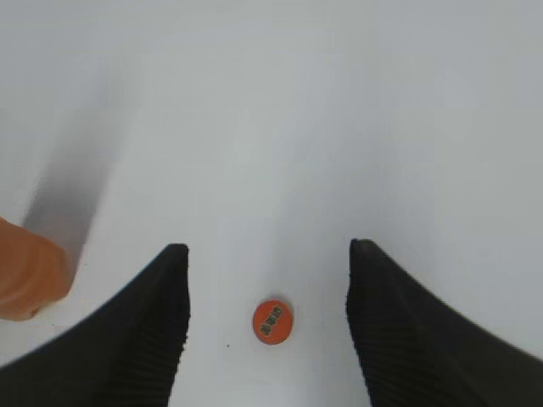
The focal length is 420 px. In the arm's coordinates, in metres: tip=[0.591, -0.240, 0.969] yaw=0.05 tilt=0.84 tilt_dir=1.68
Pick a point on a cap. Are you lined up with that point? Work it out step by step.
Cap: pixel (271, 320)
Going straight down, the gripper lands at: (281, 331)
Offset right in the image ≈ -0.007 m
Offset up in the image ≈ 0.007 m
Image right, in the arm's axes = (cos(yaw), sin(yaw)) = (cos(0.05), sin(0.05)) = (0.999, 0.050)
Image up, in the arm's axes = (-sin(yaw), cos(yaw)) = (-0.050, 0.999)
Move = offset right × image right + offset up × image up = -0.007 × (0.999, 0.050) + 0.007 × (-0.050, 0.999) = (-0.007, 0.007) m
New position = tip + move = (0.591, -0.240) + (-0.007, 0.007) = (0.584, -0.233) m
Distance to move = √((-0.007)² + 0.007²) = 0.010 m
Lined up (within 0.02 m)? 0.010 < 0.02, so yes
